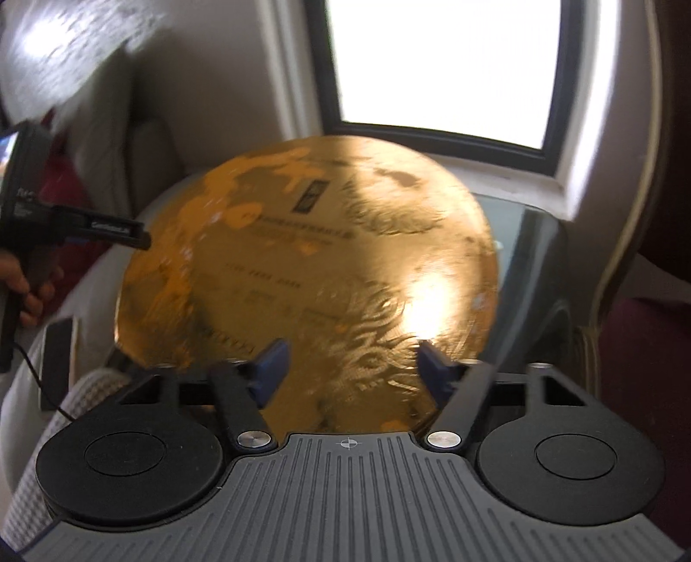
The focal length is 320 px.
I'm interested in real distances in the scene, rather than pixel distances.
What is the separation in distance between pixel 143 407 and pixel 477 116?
617 millimetres

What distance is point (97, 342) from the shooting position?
14.17 inches

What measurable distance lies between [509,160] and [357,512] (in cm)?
61.9

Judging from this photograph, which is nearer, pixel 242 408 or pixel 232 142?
pixel 242 408

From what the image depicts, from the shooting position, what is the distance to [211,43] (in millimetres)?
410

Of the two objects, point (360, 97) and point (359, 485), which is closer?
point (359, 485)

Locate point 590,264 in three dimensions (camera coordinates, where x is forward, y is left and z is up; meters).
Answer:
(0.425, -0.385, 0.028)

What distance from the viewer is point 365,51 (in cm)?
47.4

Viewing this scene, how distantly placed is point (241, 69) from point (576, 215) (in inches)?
23.87

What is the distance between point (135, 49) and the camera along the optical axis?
1.457 ft

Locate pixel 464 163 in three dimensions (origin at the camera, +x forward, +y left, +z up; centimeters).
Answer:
(55.3, -20.6, 22.1)

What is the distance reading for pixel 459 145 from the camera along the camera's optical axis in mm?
546

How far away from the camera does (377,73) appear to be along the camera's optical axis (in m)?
0.50

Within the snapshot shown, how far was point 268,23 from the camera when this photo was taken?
367 mm

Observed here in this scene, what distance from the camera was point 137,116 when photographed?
567 millimetres

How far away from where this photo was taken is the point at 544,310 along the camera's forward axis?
1.095 ft

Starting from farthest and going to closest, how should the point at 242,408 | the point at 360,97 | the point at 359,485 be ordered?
the point at 360,97 > the point at 242,408 > the point at 359,485

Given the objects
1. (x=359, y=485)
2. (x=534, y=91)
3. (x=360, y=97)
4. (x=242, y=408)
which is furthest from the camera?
(x=360, y=97)

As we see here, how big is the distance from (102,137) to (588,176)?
0.85 m

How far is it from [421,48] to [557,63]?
9.31 inches

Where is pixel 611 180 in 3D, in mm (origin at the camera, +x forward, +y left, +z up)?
(339, -372, 146)

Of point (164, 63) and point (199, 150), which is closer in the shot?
point (164, 63)

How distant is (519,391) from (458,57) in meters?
0.56
